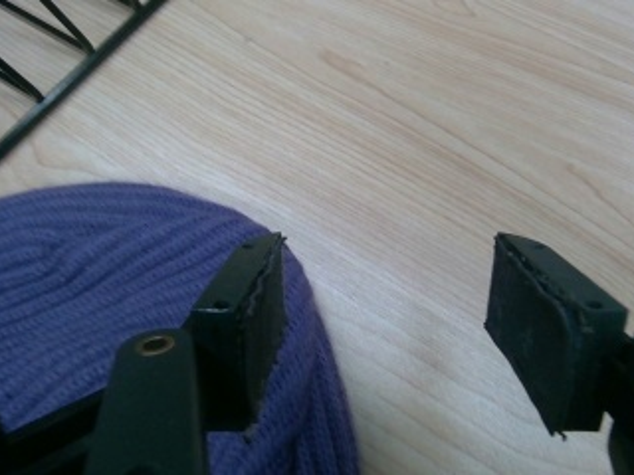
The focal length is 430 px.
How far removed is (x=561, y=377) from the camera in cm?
6.9

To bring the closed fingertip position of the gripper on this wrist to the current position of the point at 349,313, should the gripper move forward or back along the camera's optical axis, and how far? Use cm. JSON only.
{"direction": "forward", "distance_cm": 4.3}

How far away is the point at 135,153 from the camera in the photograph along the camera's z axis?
0.602 feet

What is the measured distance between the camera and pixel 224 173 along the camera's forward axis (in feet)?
0.583

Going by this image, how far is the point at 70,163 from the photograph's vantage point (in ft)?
0.604

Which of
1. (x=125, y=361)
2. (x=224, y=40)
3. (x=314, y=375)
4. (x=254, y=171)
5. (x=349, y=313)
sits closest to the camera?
(x=125, y=361)

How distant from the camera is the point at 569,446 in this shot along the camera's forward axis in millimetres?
133

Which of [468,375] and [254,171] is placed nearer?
[468,375]

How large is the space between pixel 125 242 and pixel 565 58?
202mm

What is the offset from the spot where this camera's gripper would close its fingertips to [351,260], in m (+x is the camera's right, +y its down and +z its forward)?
(-0.005, 0.000, 0.050)

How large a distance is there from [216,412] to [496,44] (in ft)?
0.637

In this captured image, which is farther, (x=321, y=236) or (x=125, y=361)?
(x=321, y=236)

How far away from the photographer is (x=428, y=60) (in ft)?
0.625

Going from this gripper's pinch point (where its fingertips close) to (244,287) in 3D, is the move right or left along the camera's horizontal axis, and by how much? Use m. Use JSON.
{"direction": "left", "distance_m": 0.031}

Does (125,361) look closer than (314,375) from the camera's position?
Yes

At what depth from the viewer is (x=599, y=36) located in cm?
18.9

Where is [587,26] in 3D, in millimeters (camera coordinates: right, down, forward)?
(127, -99, 191)

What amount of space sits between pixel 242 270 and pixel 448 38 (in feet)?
0.540

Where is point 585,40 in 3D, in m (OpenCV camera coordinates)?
(0.124, -0.092, 0.189)

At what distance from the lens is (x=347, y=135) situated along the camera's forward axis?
7.08 inches

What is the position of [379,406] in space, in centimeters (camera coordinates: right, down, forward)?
(2.1, 5.7, 14.2)

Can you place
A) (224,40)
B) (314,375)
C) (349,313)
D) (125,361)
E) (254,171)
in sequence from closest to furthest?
(125,361) < (314,375) < (349,313) < (254,171) < (224,40)

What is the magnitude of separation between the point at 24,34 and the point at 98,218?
0.363 ft

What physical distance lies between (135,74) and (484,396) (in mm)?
195

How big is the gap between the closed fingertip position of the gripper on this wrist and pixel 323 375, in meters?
0.048

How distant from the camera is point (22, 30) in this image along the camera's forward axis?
0.691 ft

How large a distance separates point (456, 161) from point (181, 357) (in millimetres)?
140
